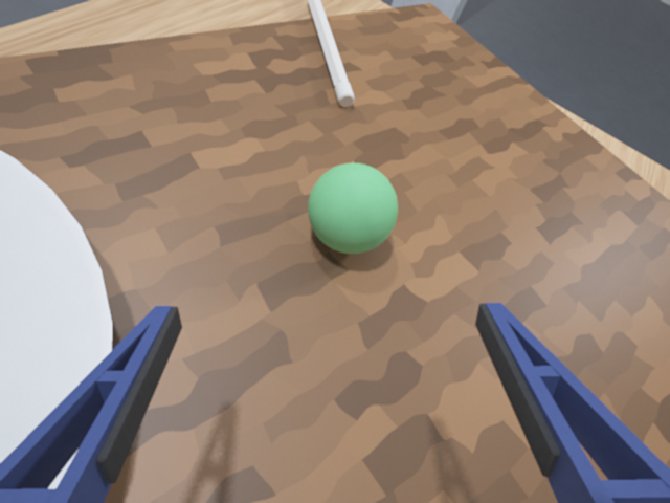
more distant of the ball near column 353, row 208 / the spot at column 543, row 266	spot at column 543, row 266
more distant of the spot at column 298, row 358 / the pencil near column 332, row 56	pencil near column 332, row 56
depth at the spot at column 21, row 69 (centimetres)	21.7
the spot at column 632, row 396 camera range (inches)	8.0
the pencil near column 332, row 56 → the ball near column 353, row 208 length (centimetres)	15.2
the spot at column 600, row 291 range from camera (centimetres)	23.6
